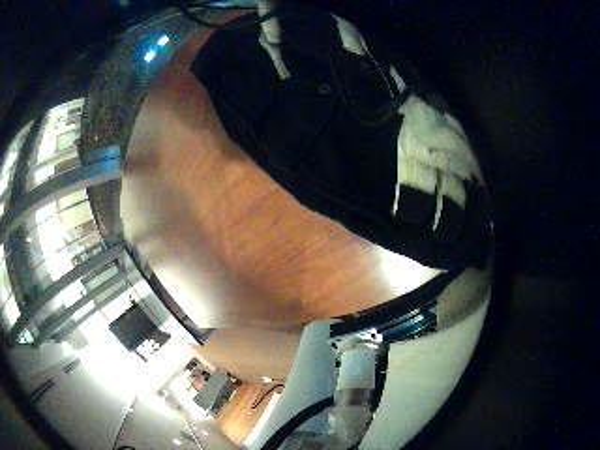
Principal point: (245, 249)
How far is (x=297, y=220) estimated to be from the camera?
164mm

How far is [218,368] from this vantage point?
4.539 metres

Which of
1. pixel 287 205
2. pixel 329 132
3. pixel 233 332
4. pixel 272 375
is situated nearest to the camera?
pixel 329 132

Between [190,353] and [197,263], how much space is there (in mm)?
7397

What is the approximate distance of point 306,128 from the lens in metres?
0.093

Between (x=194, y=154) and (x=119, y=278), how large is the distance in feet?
11.785

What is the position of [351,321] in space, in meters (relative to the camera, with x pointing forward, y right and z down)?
(0.272, 0.270, 0.181)

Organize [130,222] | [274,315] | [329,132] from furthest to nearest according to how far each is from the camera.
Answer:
[130,222], [274,315], [329,132]

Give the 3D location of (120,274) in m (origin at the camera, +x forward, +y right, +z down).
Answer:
(2.487, -2.774, 0.569)

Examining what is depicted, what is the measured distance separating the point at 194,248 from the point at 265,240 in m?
0.166

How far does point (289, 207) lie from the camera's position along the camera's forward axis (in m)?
0.161

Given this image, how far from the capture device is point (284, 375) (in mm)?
2229

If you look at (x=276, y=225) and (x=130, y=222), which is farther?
(x=130, y=222)

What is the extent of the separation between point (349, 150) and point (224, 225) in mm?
191

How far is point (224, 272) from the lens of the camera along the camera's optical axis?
0.911 feet

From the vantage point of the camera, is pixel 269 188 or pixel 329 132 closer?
pixel 329 132

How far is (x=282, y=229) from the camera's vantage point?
17.9 cm

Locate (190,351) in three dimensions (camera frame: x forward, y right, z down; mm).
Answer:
(5287, -2465, 4687)

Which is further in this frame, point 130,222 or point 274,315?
point 130,222

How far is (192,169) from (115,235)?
2.085m

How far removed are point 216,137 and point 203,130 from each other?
3.0 cm

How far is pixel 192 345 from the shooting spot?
4798mm

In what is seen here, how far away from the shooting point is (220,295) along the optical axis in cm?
32.4
